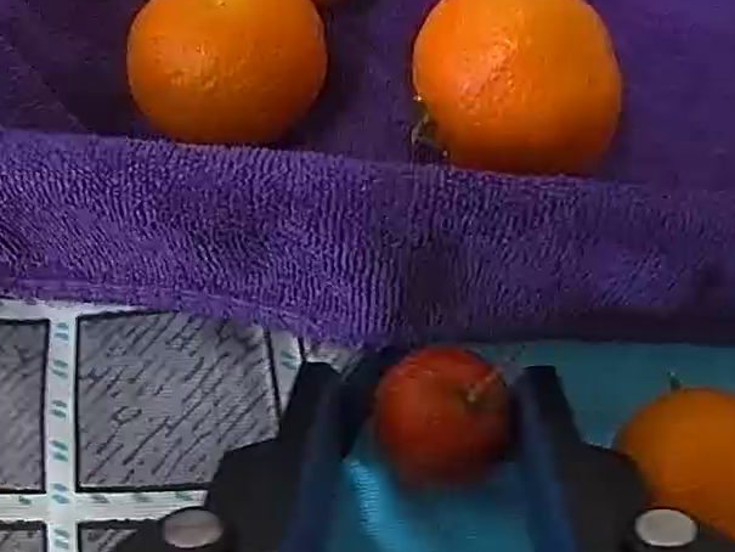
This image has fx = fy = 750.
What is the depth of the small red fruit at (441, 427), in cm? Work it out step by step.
True size ~ 2.2 cm
Edges: (441, 345), (441, 484)
Apparent size = 484 - 345 = 139 px
Depth = focal length * true size / apparent size = 750 * 2.2 / 139 = 11.9 cm
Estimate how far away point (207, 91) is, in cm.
13.1
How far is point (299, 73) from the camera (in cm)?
14.0
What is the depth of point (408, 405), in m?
0.11
